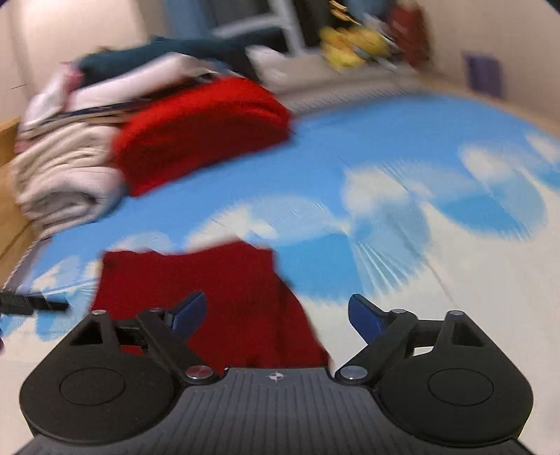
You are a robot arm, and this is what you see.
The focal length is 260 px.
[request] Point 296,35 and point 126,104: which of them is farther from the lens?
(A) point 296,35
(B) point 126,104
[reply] (A)
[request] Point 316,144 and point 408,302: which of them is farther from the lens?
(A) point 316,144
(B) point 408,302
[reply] (A)
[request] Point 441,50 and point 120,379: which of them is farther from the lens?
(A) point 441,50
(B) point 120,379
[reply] (A)
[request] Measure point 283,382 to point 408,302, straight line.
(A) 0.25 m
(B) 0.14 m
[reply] (A)
